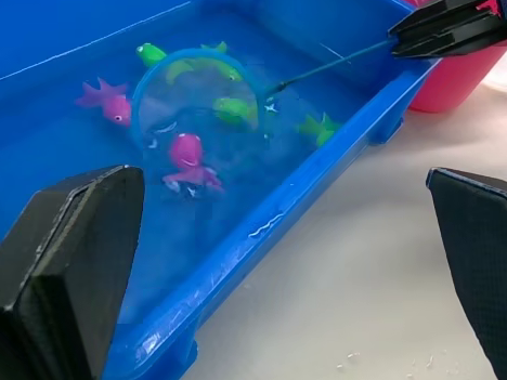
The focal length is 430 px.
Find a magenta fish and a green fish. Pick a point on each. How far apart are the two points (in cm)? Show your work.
Magenta fish: pixel (185, 153), depth ≈ 22.9 cm
Green fish: pixel (234, 110), depth ≈ 25.0 cm
Gap across the image ≈ 3.7 cm
Depth gap = 25.0 - 22.9 = 2.1 cm
Total distance = √(gap across the image² + depth gap²) = √(3.7² + 2.1²) = 4.3 cm
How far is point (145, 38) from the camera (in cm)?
29.0
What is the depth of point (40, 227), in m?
0.063
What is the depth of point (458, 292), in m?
0.088
